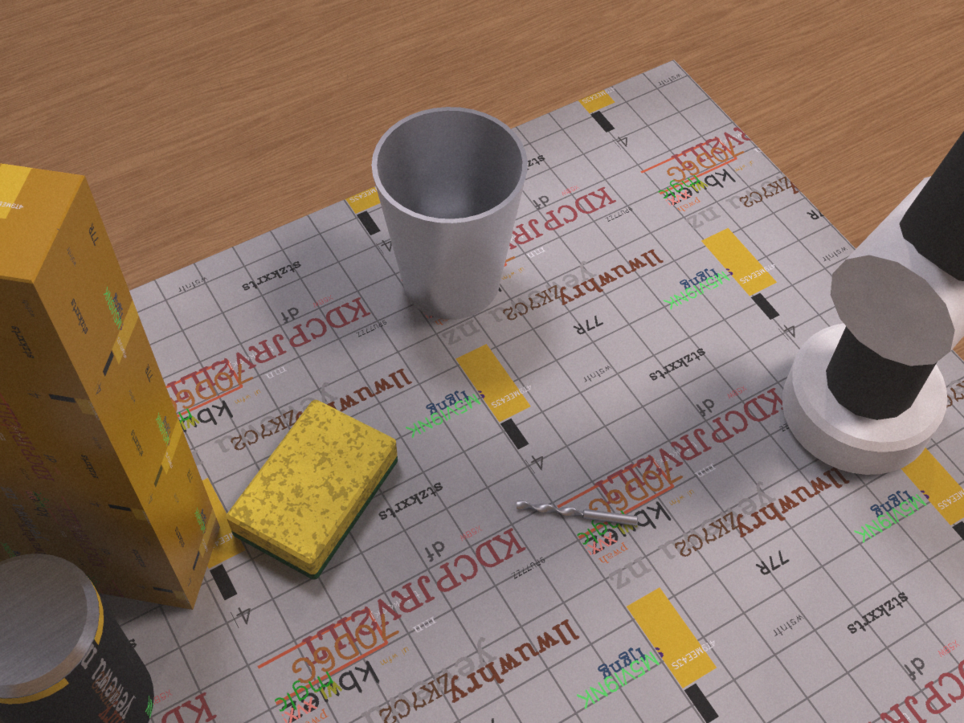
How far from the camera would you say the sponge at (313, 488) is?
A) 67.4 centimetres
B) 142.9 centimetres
A)
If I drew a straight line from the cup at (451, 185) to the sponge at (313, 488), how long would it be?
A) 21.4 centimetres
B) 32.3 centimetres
A)
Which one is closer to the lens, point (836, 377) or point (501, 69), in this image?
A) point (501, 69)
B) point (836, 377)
B)
